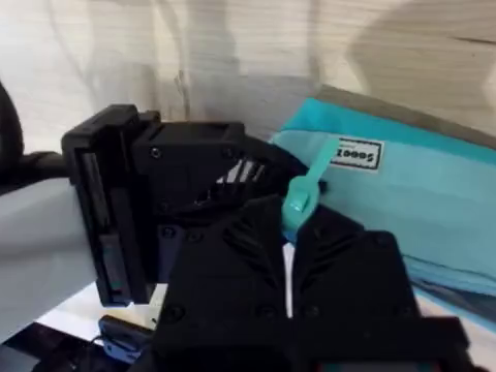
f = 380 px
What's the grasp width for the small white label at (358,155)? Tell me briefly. Roughly 2.5 cm.
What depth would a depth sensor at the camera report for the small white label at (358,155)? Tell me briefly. Looks like 21.6 cm.
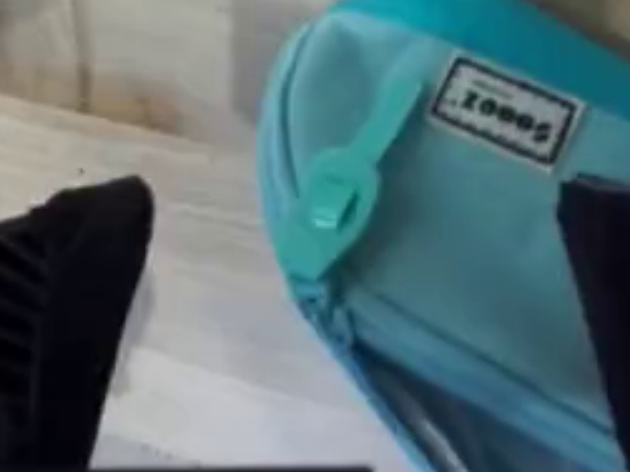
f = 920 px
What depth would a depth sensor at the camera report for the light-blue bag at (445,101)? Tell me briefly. Looks like 21.1 cm.
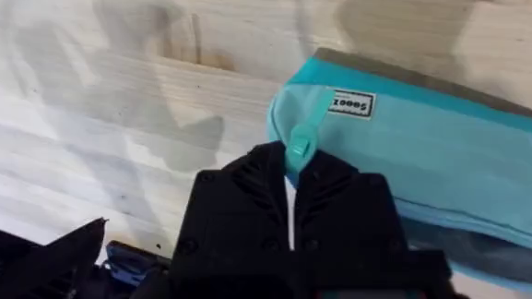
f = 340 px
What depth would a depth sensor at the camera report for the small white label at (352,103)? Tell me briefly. Looks like 21.3 cm.
